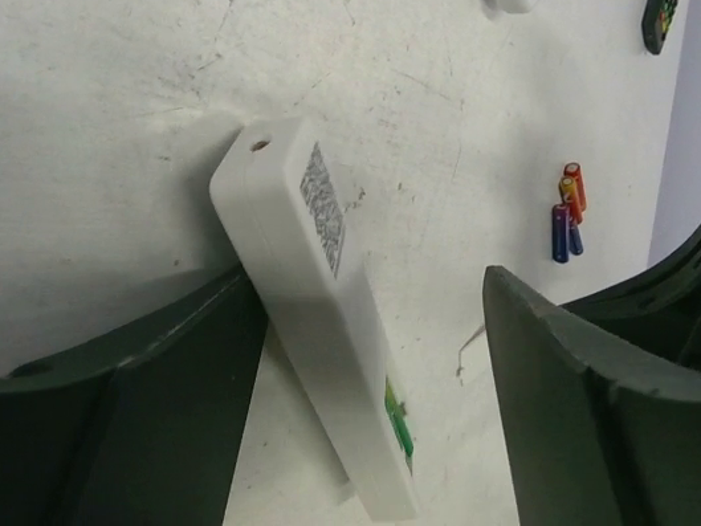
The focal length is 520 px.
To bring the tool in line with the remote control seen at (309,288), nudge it left.
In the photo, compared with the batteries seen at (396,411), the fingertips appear higher.
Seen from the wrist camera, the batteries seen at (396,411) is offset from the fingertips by 0.7 cm to the right.
